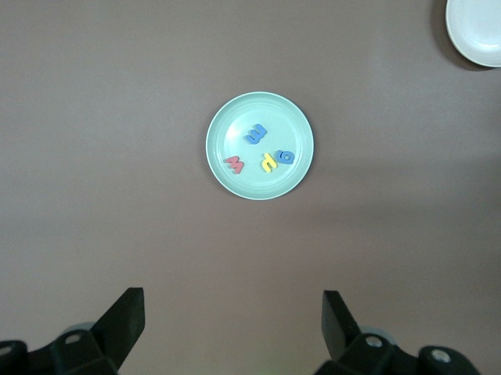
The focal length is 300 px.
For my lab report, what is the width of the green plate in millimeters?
About 200 mm.
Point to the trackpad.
The camera can't see the trackpad from here.
